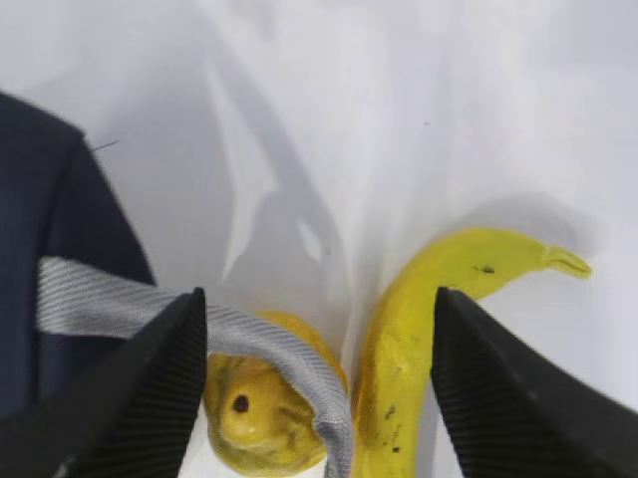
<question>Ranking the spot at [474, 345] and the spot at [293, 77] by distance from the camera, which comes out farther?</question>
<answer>spot at [293, 77]</answer>
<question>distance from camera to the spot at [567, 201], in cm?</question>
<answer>25.1</answer>
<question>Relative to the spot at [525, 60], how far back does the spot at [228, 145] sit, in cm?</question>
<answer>4.9</answer>
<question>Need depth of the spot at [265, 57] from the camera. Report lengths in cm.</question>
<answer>29.6</answer>
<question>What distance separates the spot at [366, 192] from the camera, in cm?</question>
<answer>28.0</answer>
